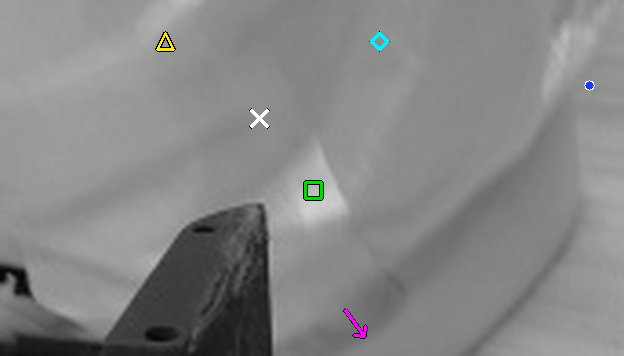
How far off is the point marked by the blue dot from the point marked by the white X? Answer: 25.4 centimetres
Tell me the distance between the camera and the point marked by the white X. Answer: 17.0 centimetres
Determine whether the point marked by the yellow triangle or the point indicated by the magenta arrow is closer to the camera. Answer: the point marked by the yellow triangle
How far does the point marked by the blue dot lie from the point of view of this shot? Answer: 37.6 centimetres
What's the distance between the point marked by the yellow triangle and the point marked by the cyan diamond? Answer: 4.8 centimetres
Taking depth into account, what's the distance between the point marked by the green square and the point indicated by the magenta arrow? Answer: 6.8 centimetres
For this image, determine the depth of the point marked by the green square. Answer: 18.7 centimetres
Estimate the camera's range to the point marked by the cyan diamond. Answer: 17.1 centimetres
